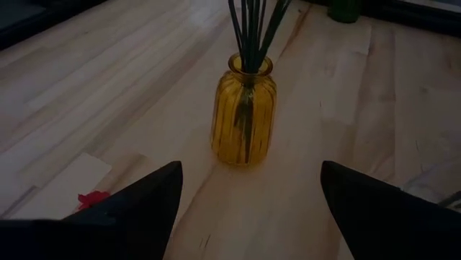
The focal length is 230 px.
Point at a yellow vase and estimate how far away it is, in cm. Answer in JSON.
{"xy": [245, 98], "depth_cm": 20.4}
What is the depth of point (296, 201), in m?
0.236
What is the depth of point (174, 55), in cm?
38.2
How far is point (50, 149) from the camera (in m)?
0.258
